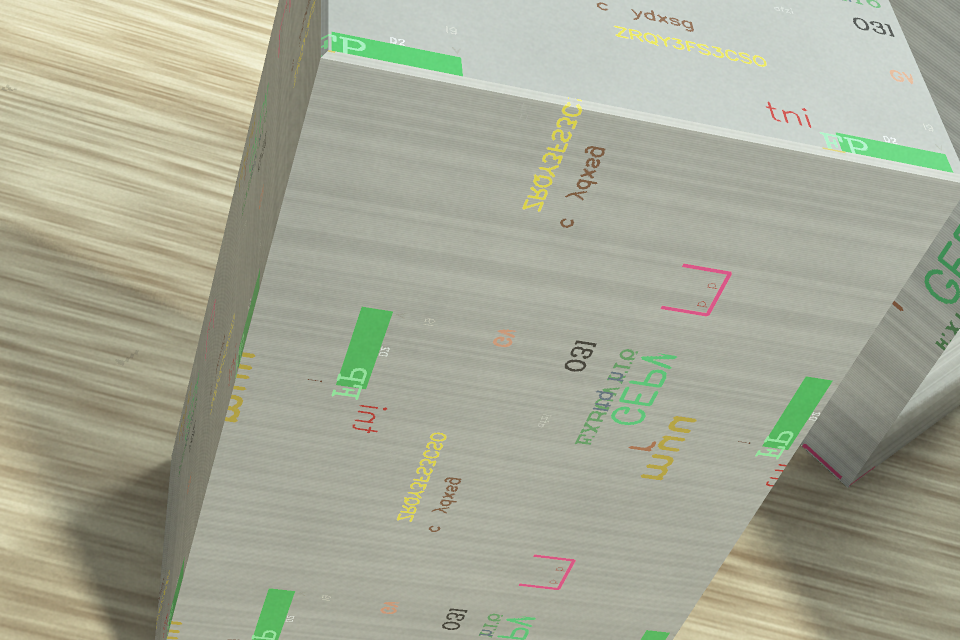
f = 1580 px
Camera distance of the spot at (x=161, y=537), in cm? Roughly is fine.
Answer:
Around 32 centimeters.
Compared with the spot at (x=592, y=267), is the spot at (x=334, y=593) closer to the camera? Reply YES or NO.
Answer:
NO.
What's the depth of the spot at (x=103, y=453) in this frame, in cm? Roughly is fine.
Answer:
Around 34 centimeters.
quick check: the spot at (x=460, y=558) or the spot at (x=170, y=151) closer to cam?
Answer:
The spot at (x=460, y=558).
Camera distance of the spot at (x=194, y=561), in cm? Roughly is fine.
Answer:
Around 26 centimeters.
